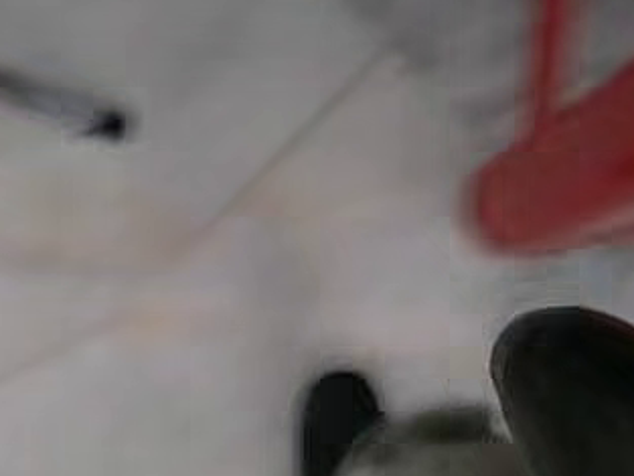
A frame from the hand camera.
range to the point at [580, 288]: 0.676 m
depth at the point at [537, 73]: 0.567 m
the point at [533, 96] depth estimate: 0.568 m
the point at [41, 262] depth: 0.645 m
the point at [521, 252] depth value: 0.657 m
